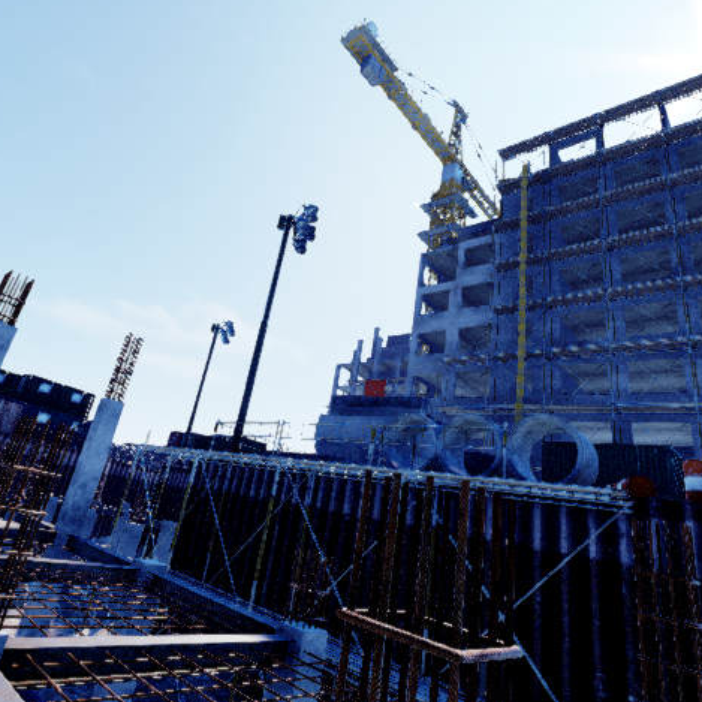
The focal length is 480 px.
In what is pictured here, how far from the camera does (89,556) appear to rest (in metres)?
13.0

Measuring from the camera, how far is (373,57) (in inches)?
2045

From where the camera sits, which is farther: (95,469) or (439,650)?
(95,469)

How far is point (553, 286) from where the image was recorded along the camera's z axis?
126 ft

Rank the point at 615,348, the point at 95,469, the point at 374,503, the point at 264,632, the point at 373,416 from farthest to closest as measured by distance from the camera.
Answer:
the point at 615,348 → the point at 373,416 → the point at 95,469 → the point at 374,503 → the point at 264,632

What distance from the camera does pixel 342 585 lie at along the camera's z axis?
1293 cm

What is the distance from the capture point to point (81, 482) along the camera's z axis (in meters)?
14.4

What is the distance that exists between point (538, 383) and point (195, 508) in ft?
89.0

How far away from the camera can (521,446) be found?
495 inches

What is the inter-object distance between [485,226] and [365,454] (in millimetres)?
42875

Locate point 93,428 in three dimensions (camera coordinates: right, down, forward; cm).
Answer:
(-845, 253, 1511)

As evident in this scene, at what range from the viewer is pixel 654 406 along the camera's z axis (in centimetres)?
3056

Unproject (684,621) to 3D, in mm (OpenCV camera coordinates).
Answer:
(3277, 2664, 5349)

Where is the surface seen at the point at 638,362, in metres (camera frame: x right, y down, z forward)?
(19.16, 0.64, 34.64)

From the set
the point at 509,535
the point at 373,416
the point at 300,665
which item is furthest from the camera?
the point at 373,416

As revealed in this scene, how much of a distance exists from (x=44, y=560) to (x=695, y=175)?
41.5 metres

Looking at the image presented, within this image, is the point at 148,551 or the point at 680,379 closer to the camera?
the point at 148,551

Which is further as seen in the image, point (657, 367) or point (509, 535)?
point (657, 367)

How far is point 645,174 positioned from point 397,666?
1643 inches

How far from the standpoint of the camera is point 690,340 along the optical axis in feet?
101

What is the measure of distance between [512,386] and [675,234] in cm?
1434

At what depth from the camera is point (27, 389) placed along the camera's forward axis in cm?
3842

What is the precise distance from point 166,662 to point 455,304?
130ft
